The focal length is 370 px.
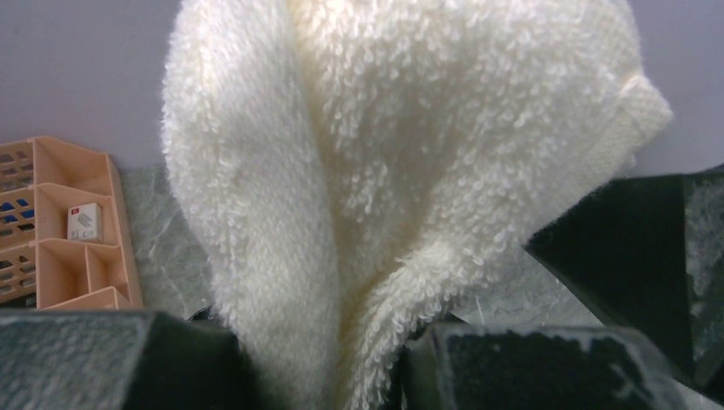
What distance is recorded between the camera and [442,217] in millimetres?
70

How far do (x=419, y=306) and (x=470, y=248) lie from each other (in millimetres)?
14

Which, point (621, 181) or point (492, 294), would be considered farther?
point (492, 294)

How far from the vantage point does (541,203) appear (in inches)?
2.69

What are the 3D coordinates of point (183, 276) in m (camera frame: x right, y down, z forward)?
(-0.225, 0.087, 0.463)

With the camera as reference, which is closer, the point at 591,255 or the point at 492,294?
the point at 591,255

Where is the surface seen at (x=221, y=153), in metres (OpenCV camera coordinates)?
(-0.024, -0.009, 0.062)

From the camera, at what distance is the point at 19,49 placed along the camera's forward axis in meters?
0.389

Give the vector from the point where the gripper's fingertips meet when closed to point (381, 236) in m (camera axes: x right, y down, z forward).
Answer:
(0.010, -0.012, -0.078)

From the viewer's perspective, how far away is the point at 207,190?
0.064m

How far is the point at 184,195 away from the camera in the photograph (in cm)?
6.6

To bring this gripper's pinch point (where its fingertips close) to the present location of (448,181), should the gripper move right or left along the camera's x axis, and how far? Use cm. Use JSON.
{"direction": "right", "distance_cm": 2.2}

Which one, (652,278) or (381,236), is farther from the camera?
(652,278)

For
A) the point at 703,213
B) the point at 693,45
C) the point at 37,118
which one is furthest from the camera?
the point at 693,45

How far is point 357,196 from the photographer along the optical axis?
0.069 metres

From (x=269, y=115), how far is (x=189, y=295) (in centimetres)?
45.1

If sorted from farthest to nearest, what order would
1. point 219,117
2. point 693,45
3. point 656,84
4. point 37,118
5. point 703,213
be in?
point 656,84 > point 693,45 > point 37,118 > point 703,213 > point 219,117

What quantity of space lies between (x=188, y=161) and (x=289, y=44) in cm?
2.6

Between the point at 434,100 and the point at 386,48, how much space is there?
0.012 meters

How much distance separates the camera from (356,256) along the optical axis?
7.1 cm

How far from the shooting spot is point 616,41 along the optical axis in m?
0.068

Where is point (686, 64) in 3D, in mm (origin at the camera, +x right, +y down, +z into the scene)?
(528, -231, 591)

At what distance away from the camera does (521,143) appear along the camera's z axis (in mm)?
65

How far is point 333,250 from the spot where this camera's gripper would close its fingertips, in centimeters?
8.3

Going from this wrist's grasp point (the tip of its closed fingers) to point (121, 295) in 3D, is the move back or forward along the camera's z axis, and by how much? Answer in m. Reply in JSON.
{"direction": "forward", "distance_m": 0.219}

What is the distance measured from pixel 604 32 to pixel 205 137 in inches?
2.91

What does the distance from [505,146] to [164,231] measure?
0.522 metres
